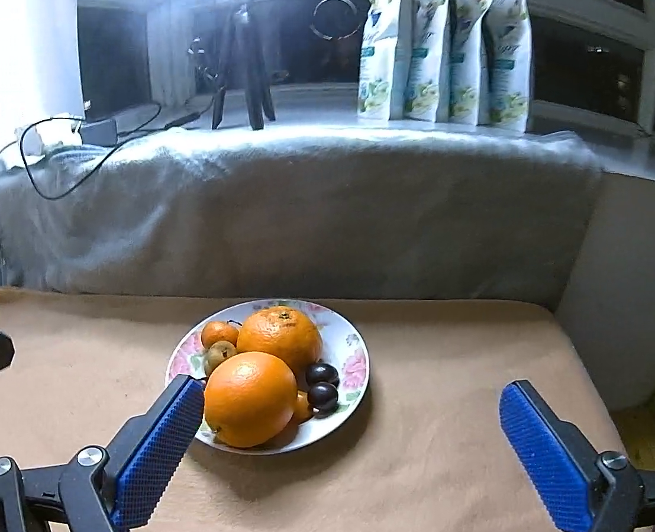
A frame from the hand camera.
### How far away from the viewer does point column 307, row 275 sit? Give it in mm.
about 382 mm

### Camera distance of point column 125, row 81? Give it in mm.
about 834 mm

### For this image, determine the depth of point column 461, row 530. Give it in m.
about 0.183 m

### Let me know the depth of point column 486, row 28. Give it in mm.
about 402 mm

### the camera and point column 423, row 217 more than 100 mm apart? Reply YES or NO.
YES

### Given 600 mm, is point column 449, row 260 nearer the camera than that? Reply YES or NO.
YES

